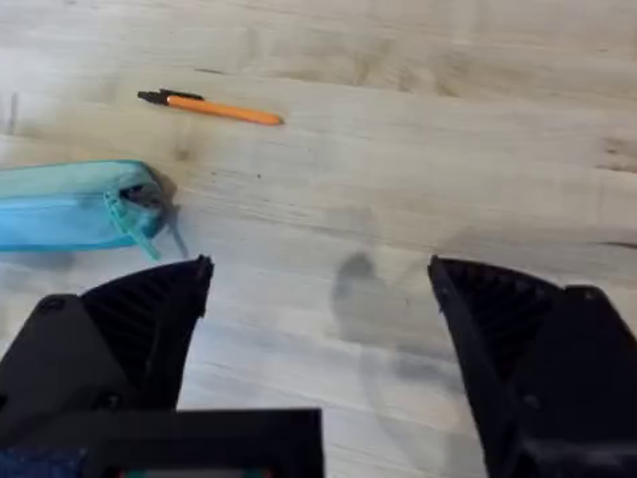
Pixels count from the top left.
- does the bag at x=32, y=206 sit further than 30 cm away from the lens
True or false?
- true
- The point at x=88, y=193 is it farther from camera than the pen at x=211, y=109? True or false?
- false
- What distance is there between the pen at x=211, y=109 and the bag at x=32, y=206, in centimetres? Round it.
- 17 cm
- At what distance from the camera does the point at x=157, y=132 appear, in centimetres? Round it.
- 47 cm
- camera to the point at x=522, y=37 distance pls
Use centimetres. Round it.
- 41 cm
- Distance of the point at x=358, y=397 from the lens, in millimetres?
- 426 mm
